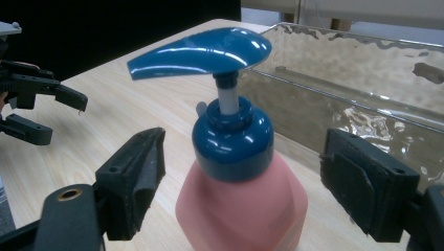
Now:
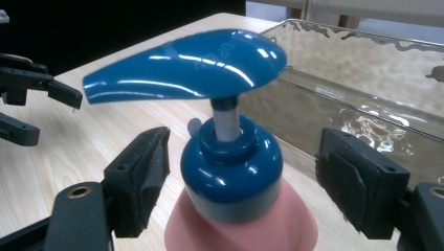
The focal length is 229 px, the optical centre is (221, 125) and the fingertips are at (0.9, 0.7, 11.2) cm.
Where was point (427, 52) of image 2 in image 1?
[406, 50]
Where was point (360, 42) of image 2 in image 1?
[346, 42]
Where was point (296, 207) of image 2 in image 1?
[288, 176]
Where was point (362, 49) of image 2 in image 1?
[348, 49]
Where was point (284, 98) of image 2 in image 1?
[278, 95]
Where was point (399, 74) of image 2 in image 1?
[382, 71]
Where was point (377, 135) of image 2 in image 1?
[361, 122]
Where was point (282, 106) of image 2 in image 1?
[276, 102]
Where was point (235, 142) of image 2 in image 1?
[235, 115]
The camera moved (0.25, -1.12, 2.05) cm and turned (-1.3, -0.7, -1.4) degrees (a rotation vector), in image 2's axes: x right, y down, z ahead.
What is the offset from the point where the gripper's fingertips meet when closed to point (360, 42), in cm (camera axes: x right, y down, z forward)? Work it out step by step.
Match in image 1: (346, 42)
Lens distortion: small
Corrected for the turn = (346, 42) rotated by (1.3, 0.7, 1.4) degrees = (353, 39)
Disparity in x = 353 - 360 = -7 px, too small to triangulate
Depth: about 28.5 cm
Right of the camera: about 17.5 cm
Down from the camera: about -10.5 cm
Offset = (right, down, depth) - fingertips = (17.5, -10.5, 28.5) - (0.9, 0.7, 11.2) = (16.6, -11.2, 17.3) cm
Between the fingers? no
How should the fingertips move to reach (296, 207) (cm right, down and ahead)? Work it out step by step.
Match in image 1: (288, 176)
Lens distortion: small
Corrected for the turn = (288, 176) rotated by (1.3, 0.7, 1.4) degrees = (290, 172)
Disparity in y = 172 - 207 = -35 px
Pixels from centre = 172 - 125 = 47 px
Depth = (focal length * move down - pixels from centre * move ahead) / disparity = (229 * (-1.12) - 47 * 2.05) / (-35) = (-256.48 - 96.35) / (-35) = -352.83 / (-35) = 10.1 cm
Right of the camera = (x - centre x) * depth / focal length = (296 - 221) * 10.1 / 229 = 3.3 cm
Down from the camera = (y - centre y) * depth / focal length = (207 - 125) * 10.1 / 229 = 3.6 cm
Offset = (right, down, depth) - fingertips = (3.3, 3.6, 10.1) - (0.9, 0.7, 11.2) = (2.4, 2.9, -1.1) cm
Between the fingers? no
